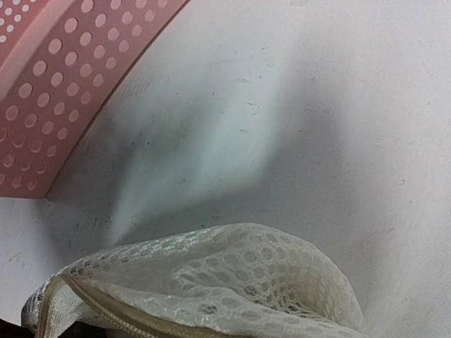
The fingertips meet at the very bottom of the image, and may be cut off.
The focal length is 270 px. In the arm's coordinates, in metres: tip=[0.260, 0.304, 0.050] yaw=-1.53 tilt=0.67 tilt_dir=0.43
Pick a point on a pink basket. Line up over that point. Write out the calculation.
Pink basket: pixel (35, 66)
Spot straight below the gripper: (223, 292)
Gap right in the image ≈ -0.084 m
Gap up in the image ≈ 0.122 m
Image right, in the arm's axes = (cos(yaw), sin(yaw)) = (cos(-1.53), sin(-1.53)) = (0.041, -0.999)
Image up, in the arm's axes = (-sin(yaw), cos(yaw)) = (0.999, 0.041)
Move = gap right * image right + gap up * image up = -0.084 * (0.041, -0.999) + 0.122 * (0.999, 0.041) = (0.118, 0.089) m
New position = tip + move = (0.260, 0.304) + (0.118, 0.089) = (0.378, 0.393) m
Distance to move = sqrt(0.118^2 + 0.089^2) = 0.148 m
Lined up to begin with (within 0.02 m)? 0.148 >= 0.02, so no
